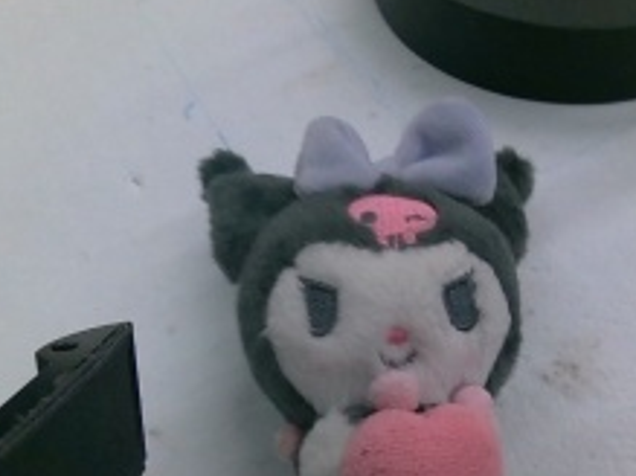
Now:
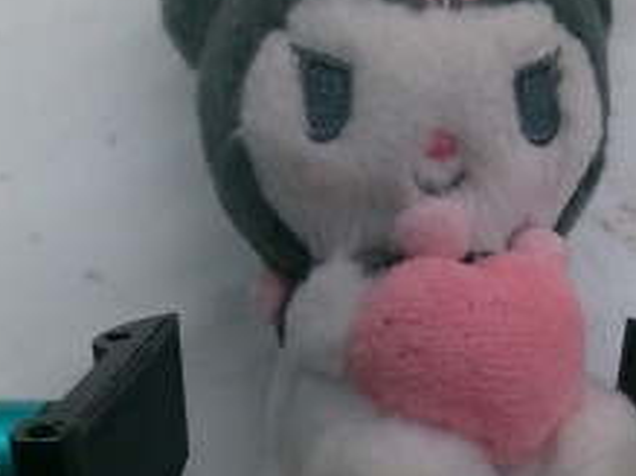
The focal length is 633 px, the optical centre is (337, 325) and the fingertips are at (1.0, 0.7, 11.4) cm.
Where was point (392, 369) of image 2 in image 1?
out of view
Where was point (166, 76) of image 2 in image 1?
[211, 283]
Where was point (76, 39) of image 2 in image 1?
[145, 258]
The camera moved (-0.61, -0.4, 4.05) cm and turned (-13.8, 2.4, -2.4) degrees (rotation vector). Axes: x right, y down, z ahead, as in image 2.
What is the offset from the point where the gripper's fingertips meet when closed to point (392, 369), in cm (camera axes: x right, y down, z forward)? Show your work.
Match in image 1: out of view, so can't triangulate
Estimated depth ≈ 7.0 cm
Right of the camera = (x − centre x) × depth / focal length = (392 − 337) × 7.0 / 633 = 0.6 cm
Down from the camera = (y − centre y) × depth / focal length = (369 − 325) × 7.0 / 633 = 0.5 cm
Offset = (right, down, depth) − fingertips = (0.6, 0.5, 7.0) − (1.0, 0.7, 11.4) = (-0.4, -0.2, -4.4) cm
If I closed now, would that point be between the fingertips? maybe
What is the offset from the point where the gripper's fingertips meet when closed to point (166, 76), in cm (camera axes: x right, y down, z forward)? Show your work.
Match in image 1: (211, 283)
Lens distortion: small
Without the rotation = (211, 283) rotated by (13.8, -2.4, 2.4) degrees = (182, 117)
Disparity in y = 117 − 76 = 41 px
Pixels from centre = 117 − 325 = -208 px
Depth = (focal length × move down − pixels from centre × move ahead) / disparity = (633 × (-0.4) − (-208) × 4.05) / 41 = (-253.2 − (-842.4)) / 41 = 589.2 / 41 = 14.4 cm
Right of the camera = (x − centre x) × depth / focal length = (166 − 337) × 14.4 / 633 = -3.9 cm
Down from the camera = (y − centre y) × depth / focal length = (76 − 325) × 14.4 / 633 = -5.7 cm
Offset = (right, down, depth) − fingertips = (-3.9, -5.7, 14.4) − (1.0, 0.7, 11.4) = (-4.9, -6.4, 3.0) cm
If I closed now, would that point be between the fingertips? no
